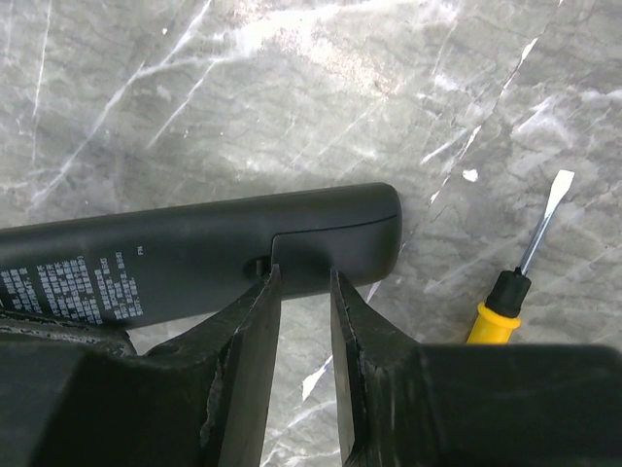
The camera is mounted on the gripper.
Are my finger tips less than 20 cm off from the yellow-handled screwdriver at pixel (525, 277)?
Yes.
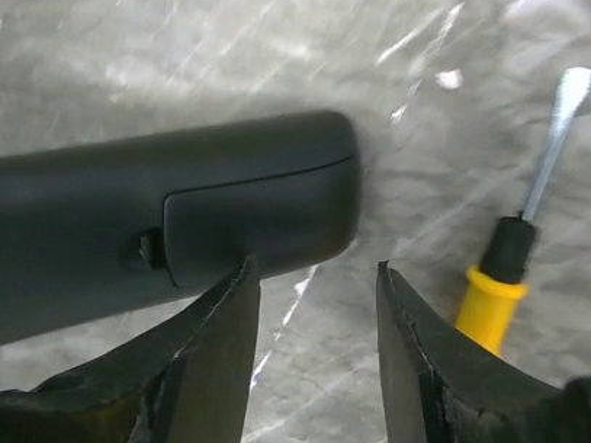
Are my finger tips less than 4 cm off from the yellow-handled screwdriver at pixel (514, 263)?
No.
